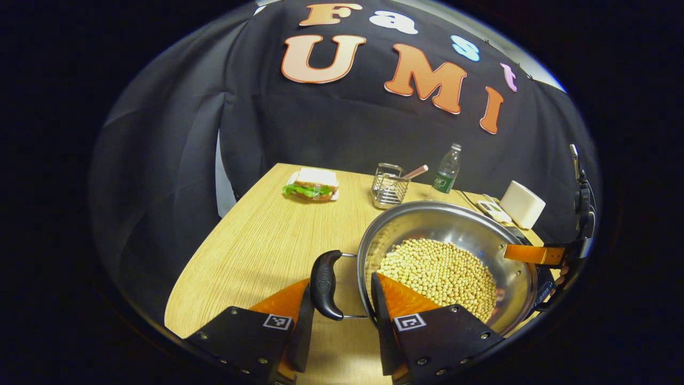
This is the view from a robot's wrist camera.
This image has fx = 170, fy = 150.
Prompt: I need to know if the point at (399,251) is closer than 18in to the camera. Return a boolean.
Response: true

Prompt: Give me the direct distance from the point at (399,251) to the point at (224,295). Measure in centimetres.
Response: 25.0cm

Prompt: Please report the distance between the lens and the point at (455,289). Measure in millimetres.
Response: 152mm

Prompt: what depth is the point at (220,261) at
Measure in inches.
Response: 7.0in

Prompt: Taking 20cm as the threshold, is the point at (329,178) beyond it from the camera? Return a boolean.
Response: true

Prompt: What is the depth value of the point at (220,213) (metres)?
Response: 0.593m

